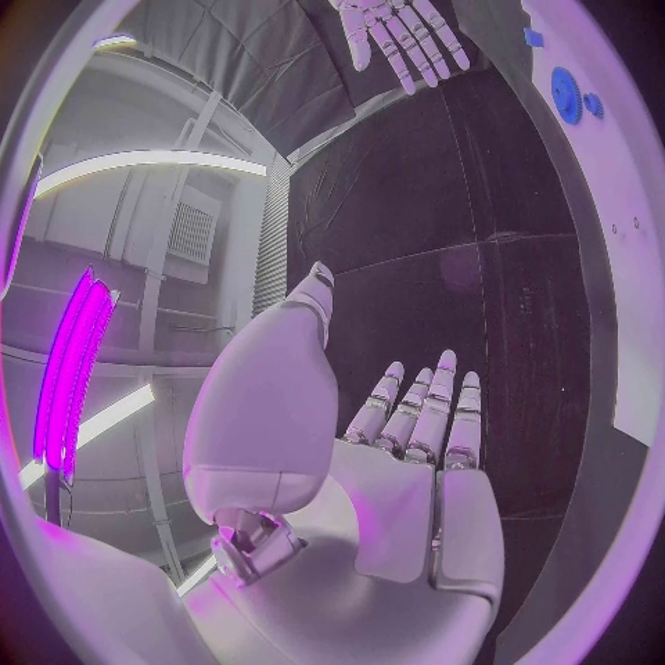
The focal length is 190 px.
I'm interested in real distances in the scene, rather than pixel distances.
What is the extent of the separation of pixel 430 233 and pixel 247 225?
1831 mm

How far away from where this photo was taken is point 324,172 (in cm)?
97.0

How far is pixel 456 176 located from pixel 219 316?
2.35 meters

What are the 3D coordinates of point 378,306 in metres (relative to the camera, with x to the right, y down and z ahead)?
(0.172, -0.091, 0.745)

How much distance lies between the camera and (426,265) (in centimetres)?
62.1

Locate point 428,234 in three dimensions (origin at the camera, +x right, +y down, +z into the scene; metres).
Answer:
(0.345, -0.300, 0.617)

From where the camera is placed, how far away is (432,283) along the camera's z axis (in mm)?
606

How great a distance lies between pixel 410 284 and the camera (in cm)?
66.0

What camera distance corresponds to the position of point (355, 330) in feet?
2.68

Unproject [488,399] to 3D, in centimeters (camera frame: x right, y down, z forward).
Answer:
(47.1, 16.1, 45.8)

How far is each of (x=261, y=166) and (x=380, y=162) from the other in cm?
149.4

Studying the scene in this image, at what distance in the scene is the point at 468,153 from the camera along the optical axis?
491 millimetres

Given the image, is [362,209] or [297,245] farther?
[297,245]

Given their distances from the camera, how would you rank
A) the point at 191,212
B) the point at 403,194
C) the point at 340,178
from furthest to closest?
the point at 191,212
the point at 340,178
the point at 403,194

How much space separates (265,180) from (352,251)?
1.52 metres

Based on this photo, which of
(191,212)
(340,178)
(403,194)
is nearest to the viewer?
(403,194)

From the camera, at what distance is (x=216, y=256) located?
1.95 meters

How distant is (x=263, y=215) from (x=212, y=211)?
828 millimetres

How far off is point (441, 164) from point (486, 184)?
7.96 inches

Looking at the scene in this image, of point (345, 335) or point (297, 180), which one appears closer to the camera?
point (345, 335)

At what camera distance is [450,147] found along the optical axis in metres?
0.54

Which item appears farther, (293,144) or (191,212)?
(191,212)

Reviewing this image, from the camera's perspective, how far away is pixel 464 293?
0.53m
